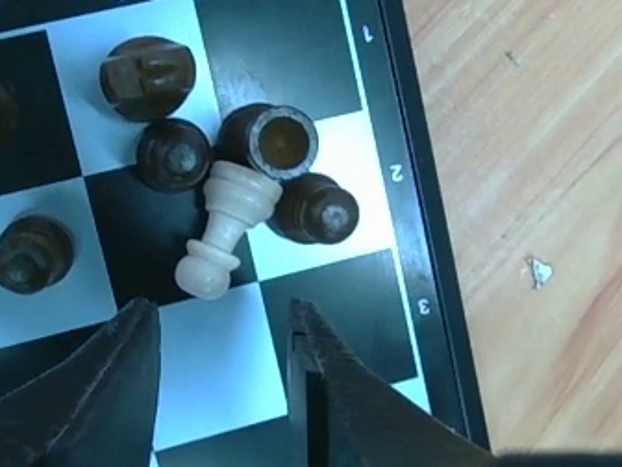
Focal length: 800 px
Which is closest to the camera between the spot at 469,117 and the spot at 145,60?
spot at 145,60
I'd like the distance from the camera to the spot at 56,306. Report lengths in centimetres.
16.9
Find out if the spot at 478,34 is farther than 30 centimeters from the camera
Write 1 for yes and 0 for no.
0
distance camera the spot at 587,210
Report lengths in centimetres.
21.1
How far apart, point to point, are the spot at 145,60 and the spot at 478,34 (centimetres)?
10.0
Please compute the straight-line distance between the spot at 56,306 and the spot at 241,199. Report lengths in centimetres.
4.8
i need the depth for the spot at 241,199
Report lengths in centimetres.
16.0
